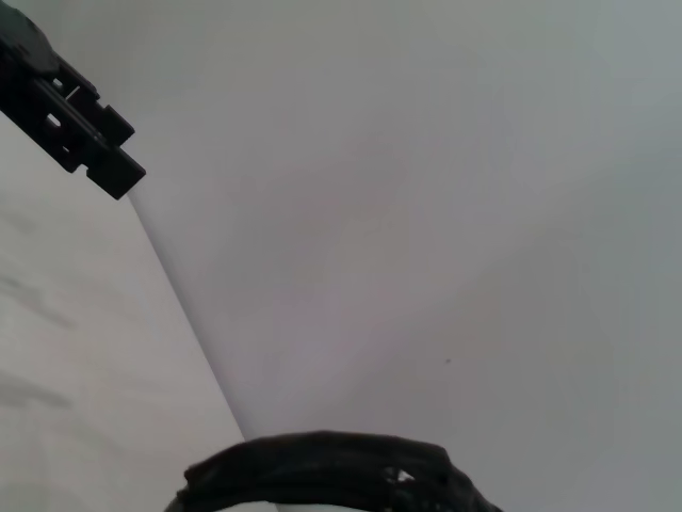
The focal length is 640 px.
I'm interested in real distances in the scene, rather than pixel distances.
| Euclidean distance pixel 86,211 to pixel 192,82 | 17.7 centimetres. |
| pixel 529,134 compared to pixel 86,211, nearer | Pixel 529,134. |
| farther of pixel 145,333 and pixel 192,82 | Pixel 192,82. |
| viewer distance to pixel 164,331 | 52.7 centimetres. |
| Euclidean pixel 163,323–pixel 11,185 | 16.3 centimetres. |
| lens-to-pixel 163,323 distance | 53.4 centimetres. |
